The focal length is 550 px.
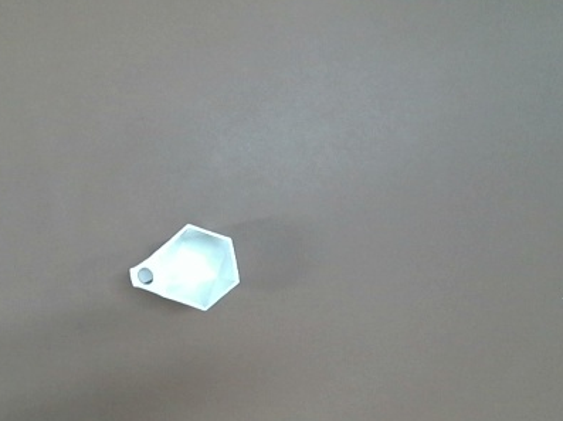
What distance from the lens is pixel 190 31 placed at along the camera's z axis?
0.63 metres

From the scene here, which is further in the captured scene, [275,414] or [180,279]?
[275,414]

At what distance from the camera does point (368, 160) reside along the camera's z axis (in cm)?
64.7

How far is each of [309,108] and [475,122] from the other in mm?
191

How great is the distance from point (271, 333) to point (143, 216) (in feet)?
0.67

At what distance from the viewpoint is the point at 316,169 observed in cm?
64.3

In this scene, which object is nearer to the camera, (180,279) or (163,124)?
(180,279)

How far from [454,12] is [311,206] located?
271 mm

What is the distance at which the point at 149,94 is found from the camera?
2.044 ft

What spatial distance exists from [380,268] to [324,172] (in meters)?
0.13

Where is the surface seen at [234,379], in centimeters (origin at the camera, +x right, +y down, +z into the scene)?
(-5.5, 20.0, 63.6)

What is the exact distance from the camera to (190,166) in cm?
63.0

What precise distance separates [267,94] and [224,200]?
0.425 ft

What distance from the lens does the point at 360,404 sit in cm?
64.8

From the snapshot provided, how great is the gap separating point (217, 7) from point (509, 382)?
0.55 m

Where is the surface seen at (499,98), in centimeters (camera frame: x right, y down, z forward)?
(24.8, -12.6, 66.1)

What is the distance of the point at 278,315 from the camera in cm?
64.0

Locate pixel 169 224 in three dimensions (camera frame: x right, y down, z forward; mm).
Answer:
(-130, 17, 629)

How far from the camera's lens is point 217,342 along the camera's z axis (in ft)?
2.08

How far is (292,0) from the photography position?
2.092ft
